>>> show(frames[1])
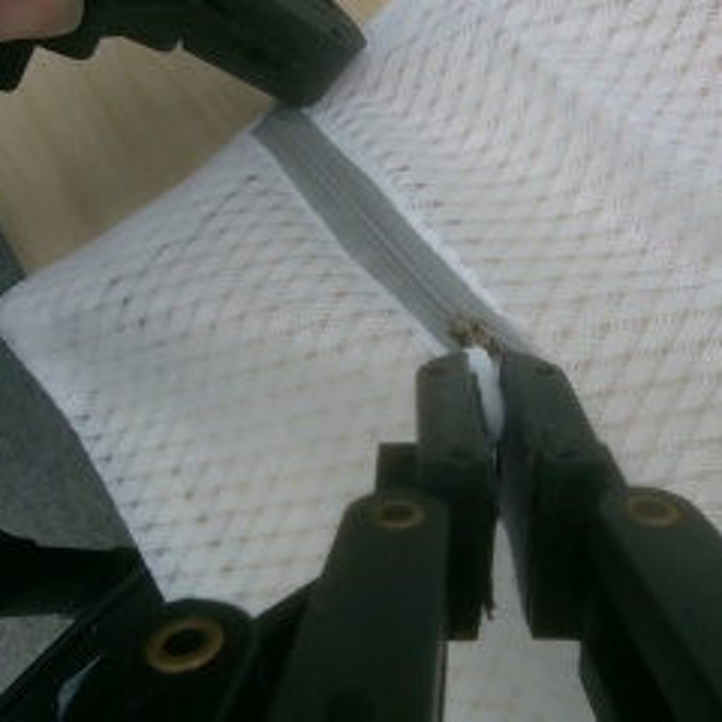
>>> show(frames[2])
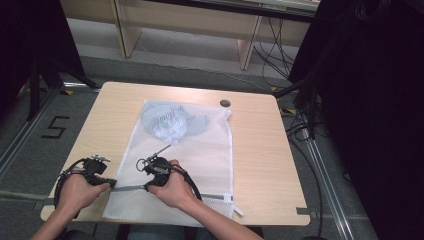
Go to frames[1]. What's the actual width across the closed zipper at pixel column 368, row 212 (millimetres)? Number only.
16
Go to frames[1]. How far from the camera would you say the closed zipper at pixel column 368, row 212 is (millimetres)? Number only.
169
